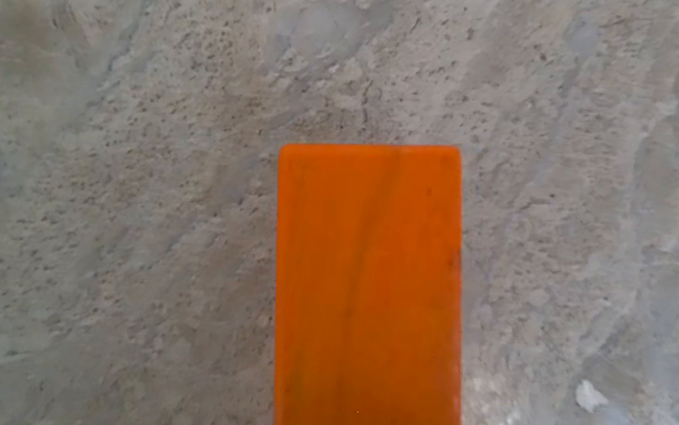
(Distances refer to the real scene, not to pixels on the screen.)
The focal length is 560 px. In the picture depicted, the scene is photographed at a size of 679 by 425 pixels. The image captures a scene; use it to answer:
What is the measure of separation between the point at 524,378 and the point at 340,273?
1.94 inches

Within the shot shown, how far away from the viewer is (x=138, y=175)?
4.46 inches

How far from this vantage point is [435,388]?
10.1 centimetres

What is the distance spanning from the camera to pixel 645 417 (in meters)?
0.126

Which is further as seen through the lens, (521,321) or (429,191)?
(521,321)

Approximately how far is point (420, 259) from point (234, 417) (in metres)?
0.047

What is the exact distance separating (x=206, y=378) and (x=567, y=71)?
3.79 inches

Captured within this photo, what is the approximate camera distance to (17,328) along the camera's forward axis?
0.370 feet

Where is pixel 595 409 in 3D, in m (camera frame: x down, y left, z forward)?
(0.039, -0.055, 0.124)

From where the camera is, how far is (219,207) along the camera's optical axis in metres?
0.115

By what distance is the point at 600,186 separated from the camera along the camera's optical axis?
0.122 meters

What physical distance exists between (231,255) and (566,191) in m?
0.072

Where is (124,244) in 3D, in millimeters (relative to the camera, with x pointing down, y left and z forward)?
(5, 41, 114)

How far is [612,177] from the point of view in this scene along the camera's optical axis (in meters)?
0.122

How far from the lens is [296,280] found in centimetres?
10.2

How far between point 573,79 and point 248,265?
7.9 cm

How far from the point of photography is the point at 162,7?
0.112 m

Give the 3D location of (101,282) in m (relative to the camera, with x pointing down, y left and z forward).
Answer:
(0.012, 0.045, 0.114)

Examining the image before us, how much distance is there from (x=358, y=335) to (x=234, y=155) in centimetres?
4.1
